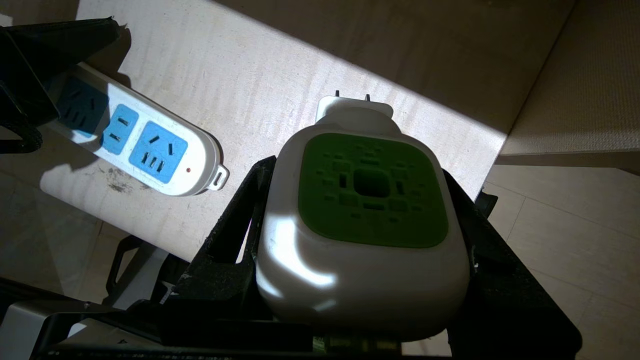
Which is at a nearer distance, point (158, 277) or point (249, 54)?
point (249, 54)

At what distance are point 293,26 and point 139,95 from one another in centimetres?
13.1

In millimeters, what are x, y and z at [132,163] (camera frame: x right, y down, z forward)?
(-144, -11, 247)

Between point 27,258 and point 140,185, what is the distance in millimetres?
1189

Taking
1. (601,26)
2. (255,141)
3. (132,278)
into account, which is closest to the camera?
(601,26)

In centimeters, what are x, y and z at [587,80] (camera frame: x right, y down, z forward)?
(14.9, -5.4, 18.0)

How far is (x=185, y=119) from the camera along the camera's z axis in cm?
26.6

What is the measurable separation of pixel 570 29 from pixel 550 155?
0.343ft

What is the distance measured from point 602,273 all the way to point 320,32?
111.6 cm

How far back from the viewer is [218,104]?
0.262m

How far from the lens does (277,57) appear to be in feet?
0.833

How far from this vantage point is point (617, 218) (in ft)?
3.018

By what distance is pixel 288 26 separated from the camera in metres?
0.253

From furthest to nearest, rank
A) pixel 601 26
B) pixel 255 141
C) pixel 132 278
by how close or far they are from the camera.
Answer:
pixel 132 278 → pixel 255 141 → pixel 601 26

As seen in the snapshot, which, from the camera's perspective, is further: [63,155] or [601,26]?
[63,155]

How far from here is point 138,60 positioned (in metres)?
0.270

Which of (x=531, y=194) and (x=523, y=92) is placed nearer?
(x=523, y=92)

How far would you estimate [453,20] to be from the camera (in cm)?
23.9

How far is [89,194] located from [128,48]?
127 mm

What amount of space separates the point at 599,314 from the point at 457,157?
104.5 centimetres

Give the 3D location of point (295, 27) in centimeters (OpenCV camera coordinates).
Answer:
(-1.9, -11.7, 25.2)

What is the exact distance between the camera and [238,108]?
0.260m

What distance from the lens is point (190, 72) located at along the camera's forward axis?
265 mm
